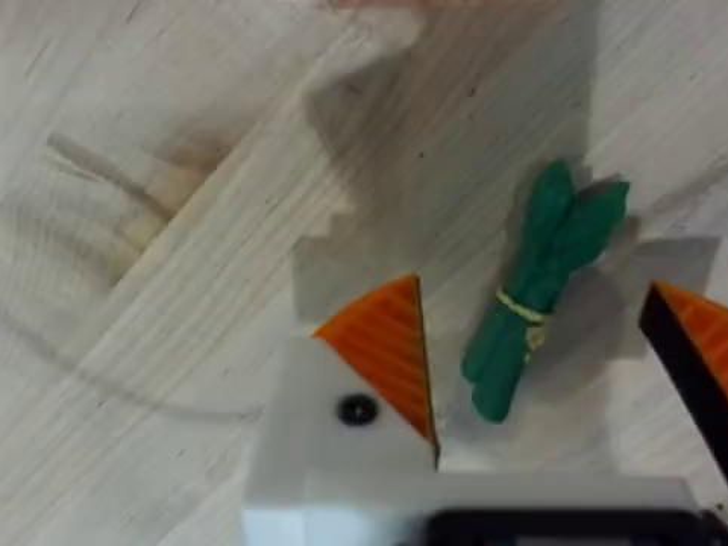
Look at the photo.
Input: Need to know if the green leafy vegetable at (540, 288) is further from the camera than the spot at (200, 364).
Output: No.
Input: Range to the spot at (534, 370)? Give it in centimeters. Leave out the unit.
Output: 23.7
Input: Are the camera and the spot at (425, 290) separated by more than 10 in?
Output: No.
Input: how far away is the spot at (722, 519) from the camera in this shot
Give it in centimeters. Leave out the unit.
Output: 27.7
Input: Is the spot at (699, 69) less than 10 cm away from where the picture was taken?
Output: No.
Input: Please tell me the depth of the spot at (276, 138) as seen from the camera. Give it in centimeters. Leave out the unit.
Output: 19.4
